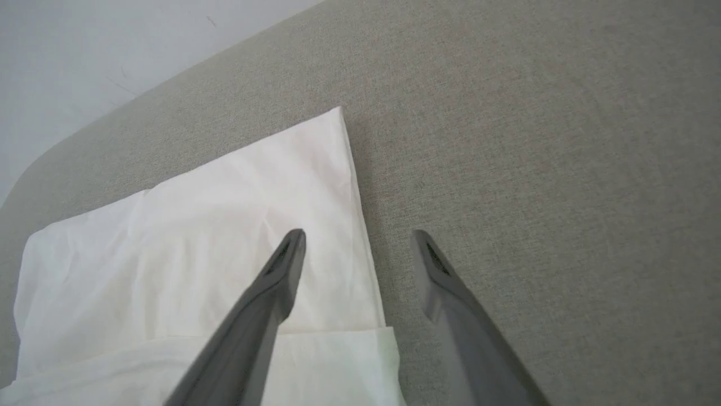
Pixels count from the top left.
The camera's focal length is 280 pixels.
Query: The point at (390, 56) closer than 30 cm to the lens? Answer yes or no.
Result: Yes.
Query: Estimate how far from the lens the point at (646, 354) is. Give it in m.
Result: Around 0.114 m.
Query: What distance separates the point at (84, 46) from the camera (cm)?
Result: Around 47.4 cm.
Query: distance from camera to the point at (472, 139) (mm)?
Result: Around 178 mm.
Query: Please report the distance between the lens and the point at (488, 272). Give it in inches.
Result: Around 5.8 in.
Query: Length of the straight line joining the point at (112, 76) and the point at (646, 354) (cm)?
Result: Around 81.0 cm.
